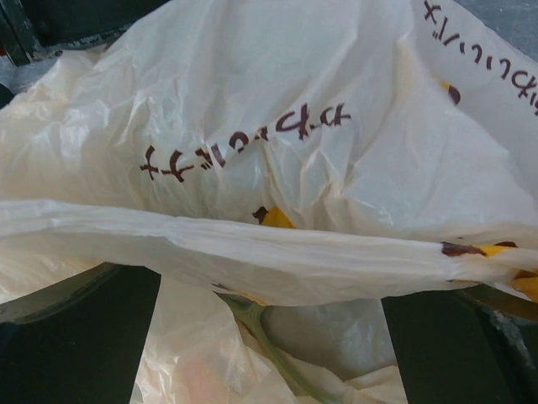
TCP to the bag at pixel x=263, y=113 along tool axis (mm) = 8
